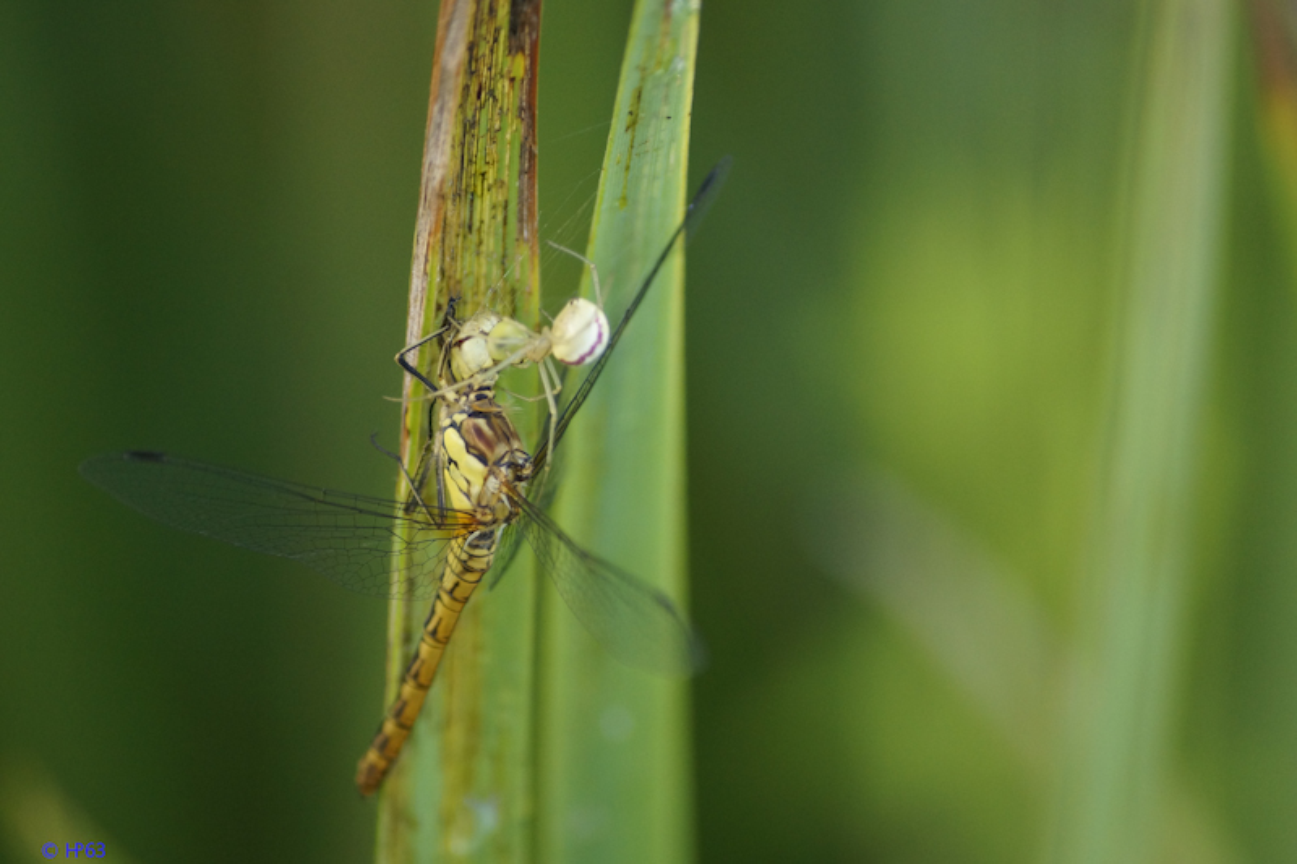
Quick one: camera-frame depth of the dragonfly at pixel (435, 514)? roughly 0.069 meters
